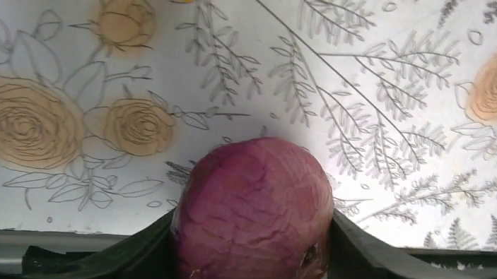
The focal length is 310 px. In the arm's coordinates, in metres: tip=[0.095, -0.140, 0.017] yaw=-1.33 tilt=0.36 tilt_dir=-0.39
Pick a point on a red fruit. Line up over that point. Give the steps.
Red fruit: pixel (251, 222)
Going straight down, the gripper lands at: (255, 210)
Offset right in the picture: about -0.009 m
Offset up in the picture: about 0.030 m (measured in the arm's xy plane; from this camera angle, the point appears below the landing spot)
Picture right, in the arm's axes = (cos(yaw), sin(yaw)) = (cos(-1.33), sin(-1.33)) = (0.238, -0.971)
Picture up, in the arm's axes = (-sin(yaw), cos(yaw)) = (0.971, 0.238)
Move = offset right * picture right + offset up * picture up = -0.009 * (0.238, -0.971) + 0.030 * (0.971, 0.238) = (0.027, 0.016) m
New position = tip + move = (0.095, -0.140) + (0.027, 0.016) = (0.122, -0.124) m
Length of the move = sqrt(0.027^2 + 0.016^2) = 0.031 m
Lined up already (within 0.02 m)? 0.031 >= 0.02, so no
